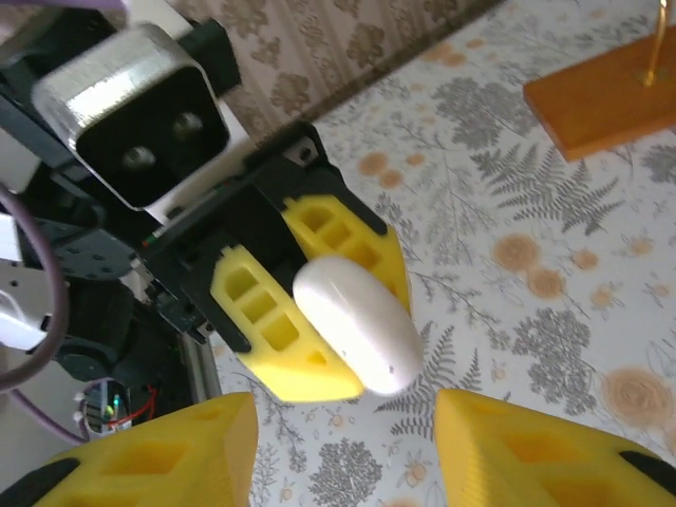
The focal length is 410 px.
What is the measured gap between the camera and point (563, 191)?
15.78 inches

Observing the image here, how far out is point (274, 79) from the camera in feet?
2.086

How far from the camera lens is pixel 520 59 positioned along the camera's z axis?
52.6 centimetres

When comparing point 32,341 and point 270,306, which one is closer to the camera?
point 270,306

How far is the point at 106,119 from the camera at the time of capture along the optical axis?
106mm

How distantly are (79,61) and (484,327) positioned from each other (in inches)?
13.28

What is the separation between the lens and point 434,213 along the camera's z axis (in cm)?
44.5

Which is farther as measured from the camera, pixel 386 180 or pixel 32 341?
pixel 386 180

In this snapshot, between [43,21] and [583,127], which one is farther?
[583,127]

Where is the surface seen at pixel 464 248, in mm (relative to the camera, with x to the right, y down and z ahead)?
(122, -4, 409)

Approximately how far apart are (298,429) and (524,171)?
34.2cm

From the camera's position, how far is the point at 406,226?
45.1cm

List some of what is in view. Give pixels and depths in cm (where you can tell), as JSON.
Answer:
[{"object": "white oval charging case", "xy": [354, 322], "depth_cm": 11.8}, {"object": "orange-based wire stand", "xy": [602, 95]}]

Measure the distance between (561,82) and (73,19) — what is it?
47.2 centimetres

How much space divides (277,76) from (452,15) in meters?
0.310

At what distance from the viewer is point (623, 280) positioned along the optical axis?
33.6 cm

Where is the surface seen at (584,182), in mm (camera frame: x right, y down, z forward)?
(237, -69, 397)

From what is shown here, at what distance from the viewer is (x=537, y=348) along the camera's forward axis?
1.093 feet
